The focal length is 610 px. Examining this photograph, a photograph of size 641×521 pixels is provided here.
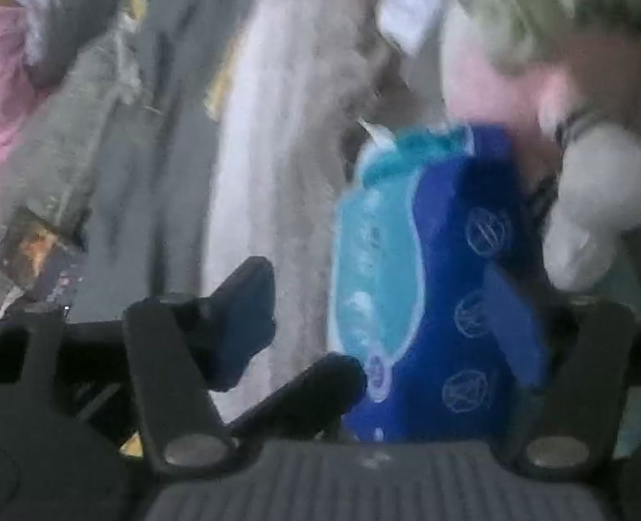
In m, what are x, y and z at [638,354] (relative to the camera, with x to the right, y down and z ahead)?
(0.046, 0.016, 0.083)

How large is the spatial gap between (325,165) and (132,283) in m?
0.198

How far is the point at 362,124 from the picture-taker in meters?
0.299

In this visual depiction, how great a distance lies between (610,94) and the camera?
13.6 cm

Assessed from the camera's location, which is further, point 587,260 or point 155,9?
point 155,9

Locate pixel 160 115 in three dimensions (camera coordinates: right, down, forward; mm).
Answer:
(-136, -117, 496)

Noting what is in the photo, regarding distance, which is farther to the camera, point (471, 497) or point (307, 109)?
point (307, 109)

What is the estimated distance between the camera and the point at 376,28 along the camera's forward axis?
1.006 feet

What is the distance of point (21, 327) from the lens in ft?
0.278

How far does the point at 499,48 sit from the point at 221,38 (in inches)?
11.99

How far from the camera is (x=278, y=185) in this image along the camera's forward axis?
30.0 centimetres

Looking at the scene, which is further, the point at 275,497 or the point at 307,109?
the point at 307,109

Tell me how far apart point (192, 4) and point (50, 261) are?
12.40 inches

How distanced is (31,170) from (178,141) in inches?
15.39

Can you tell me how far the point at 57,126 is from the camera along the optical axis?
667 mm

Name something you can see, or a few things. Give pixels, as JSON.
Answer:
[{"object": "pack", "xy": [418, 275]}]

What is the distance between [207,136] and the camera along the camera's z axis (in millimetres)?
349

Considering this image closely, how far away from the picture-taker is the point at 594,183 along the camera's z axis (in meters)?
0.144
